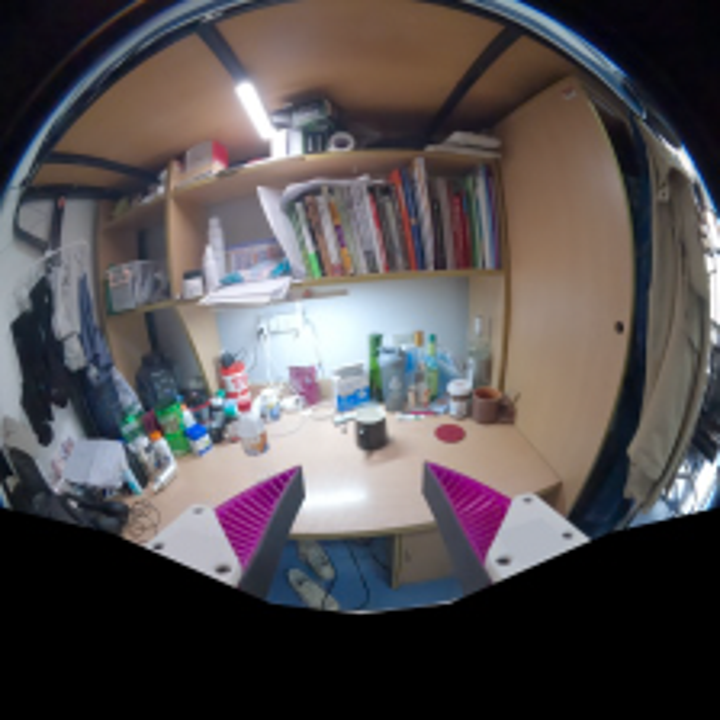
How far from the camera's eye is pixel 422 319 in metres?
1.183

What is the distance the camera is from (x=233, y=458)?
0.759 metres

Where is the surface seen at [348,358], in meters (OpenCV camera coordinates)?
(-0.056, 0.000, 1.216)

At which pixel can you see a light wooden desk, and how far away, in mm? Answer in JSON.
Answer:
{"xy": [339, 477], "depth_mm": 680}

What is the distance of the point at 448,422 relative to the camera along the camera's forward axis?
891mm

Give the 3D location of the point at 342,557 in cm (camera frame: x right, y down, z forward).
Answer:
(-9.3, 95.1, 108.9)

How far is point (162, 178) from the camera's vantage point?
0.622 metres

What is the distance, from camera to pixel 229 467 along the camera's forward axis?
0.712 meters

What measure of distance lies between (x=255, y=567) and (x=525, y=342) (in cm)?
85.2

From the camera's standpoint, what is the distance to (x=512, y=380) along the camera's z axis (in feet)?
2.705

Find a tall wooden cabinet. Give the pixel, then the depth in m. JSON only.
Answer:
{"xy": [573, 290], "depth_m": 0.489}

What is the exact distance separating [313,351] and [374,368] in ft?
1.015

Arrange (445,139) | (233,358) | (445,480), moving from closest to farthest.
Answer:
(445,480), (445,139), (233,358)

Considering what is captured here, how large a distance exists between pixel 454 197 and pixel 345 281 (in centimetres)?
43.0

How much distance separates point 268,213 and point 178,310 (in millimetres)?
411

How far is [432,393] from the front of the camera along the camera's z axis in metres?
1.011

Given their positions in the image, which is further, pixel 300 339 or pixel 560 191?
pixel 300 339

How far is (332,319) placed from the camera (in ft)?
3.798

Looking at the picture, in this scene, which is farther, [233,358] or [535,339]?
[233,358]

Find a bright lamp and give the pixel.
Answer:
(255, 107)
